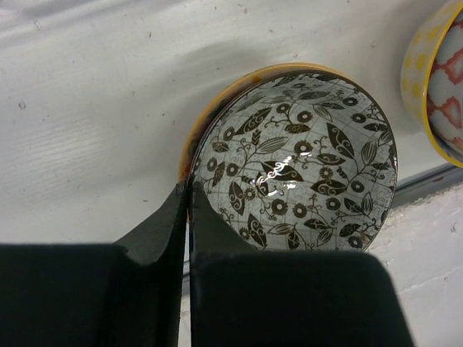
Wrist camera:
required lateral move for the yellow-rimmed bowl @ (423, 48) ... Right.
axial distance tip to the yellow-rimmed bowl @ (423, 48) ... 8.3 cm.
